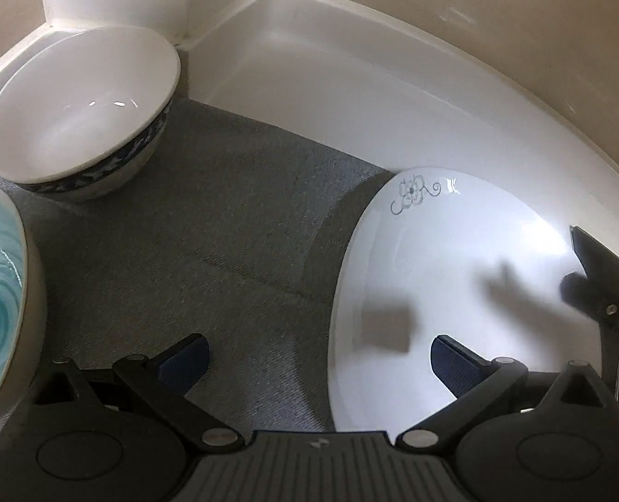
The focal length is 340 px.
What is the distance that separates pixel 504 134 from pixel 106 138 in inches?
13.77

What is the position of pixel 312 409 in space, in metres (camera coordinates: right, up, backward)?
(0.001, -0.077, -0.154)

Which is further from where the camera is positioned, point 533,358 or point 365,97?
point 365,97

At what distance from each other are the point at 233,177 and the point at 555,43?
30.7 centimetres

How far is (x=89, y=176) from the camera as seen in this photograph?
128 millimetres

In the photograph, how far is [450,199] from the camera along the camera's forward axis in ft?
0.700

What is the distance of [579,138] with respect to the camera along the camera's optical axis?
264mm

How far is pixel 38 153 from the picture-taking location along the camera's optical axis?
0.161 meters

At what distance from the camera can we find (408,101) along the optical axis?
0.925 ft

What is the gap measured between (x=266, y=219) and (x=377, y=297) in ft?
0.248

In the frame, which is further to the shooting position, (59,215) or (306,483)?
(59,215)

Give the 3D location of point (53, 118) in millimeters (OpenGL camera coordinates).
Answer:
(-166, 87, -163)

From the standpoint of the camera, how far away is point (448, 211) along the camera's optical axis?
21.3 cm

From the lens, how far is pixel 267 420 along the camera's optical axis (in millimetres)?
147

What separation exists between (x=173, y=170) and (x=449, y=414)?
193 mm

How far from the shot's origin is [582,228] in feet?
0.888

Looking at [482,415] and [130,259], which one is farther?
[130,259]

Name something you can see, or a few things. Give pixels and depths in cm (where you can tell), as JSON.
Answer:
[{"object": "grey mat", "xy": [217, 247], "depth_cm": 18.0}, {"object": "white plate", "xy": [447, 279], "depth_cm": 19.9}, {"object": "white counter", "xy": [377, 86], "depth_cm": 28.2}, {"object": "blue band", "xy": [121, 153]}]
